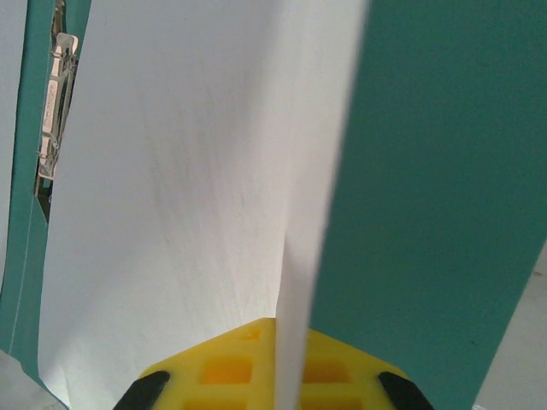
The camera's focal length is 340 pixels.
the teal folder seen at 427,171 camera depth	11.8 cm.
the white paper file seen at 170,213 camera depth	16.3 cm.
pixel 333,149 camera depth	13.0 cm.
pixel 494,324 camera depth	11.5 cm.
